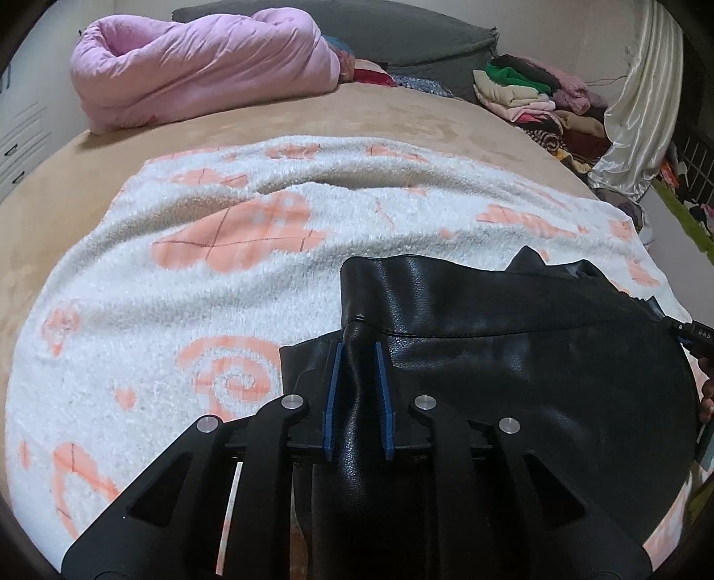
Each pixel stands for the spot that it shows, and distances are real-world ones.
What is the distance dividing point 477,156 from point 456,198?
0.259 m

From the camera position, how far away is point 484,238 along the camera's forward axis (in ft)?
0.816

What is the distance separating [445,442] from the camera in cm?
5.8

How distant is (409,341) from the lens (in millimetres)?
134

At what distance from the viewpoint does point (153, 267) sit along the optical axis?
166 mm

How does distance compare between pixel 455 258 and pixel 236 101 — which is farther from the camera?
pixel 236 101

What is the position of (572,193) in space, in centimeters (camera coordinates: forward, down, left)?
(49.4, -22.2, -52.9)

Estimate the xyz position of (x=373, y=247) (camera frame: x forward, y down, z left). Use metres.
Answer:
(0.209, -0.027, -0.012)

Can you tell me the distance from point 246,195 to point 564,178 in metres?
0.806

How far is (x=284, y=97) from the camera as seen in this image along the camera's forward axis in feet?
2.039

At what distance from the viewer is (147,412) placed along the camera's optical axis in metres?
0.104

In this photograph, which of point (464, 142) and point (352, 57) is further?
point (352, 57)

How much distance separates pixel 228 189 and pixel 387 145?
238 mm

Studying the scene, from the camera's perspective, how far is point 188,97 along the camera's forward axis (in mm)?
452

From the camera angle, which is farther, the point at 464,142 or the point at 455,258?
the point at 464,142

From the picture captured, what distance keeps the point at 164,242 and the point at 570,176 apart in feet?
3.237

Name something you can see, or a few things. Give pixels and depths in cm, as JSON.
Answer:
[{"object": "white blanket", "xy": [179, 277], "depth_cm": 16.6}]

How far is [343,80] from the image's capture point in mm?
968
